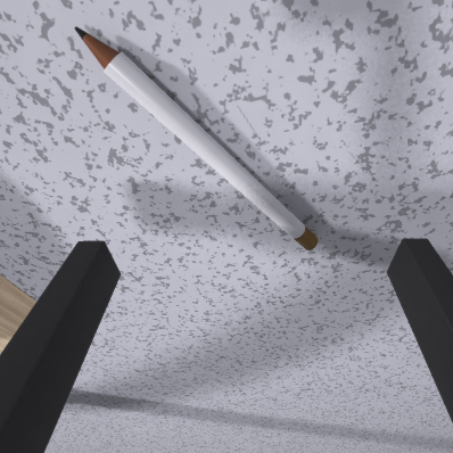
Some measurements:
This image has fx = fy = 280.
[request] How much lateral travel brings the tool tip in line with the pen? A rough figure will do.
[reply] Left by 21 millimetres.
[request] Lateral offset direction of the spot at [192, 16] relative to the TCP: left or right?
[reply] Left.
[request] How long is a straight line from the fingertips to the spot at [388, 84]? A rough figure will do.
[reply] 75 millimetres.
